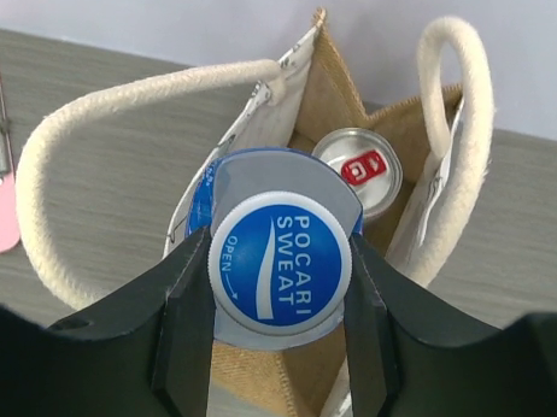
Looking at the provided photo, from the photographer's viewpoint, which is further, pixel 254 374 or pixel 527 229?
pixel 527 229

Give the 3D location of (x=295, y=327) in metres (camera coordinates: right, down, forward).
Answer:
(0.004, 0.027, 0.110)

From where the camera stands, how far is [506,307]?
0.368 meters

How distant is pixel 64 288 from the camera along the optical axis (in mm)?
153

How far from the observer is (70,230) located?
384 millimetres

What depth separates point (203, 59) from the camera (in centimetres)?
41.3

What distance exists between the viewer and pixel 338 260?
0.109 meters

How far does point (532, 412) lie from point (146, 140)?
15.66 inches

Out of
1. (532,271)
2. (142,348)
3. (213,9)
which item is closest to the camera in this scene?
(142,348)

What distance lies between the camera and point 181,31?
0.381 metres

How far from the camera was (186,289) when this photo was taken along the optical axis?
0.312 feet

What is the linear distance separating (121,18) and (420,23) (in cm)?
23.8

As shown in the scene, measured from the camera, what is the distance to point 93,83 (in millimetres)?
419

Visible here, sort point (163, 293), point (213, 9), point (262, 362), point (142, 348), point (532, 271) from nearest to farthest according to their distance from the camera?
point (142, 348)
point (163, 293)
point (262, 362)
point (213, 9)
point (532, 271)

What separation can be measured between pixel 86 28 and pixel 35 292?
0.739 ft

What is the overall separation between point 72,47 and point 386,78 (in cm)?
28.4

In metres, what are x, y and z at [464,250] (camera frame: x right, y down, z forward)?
(0.151, 0.034, 0.380)

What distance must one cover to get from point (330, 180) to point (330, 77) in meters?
0.178

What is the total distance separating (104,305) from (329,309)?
49mm

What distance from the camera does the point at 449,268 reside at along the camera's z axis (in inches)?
14.81

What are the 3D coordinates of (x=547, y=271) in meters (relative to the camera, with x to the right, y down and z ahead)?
(0.218, 0.051, 0.376)

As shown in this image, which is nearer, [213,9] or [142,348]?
[142,348]

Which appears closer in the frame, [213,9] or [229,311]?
[229,311]
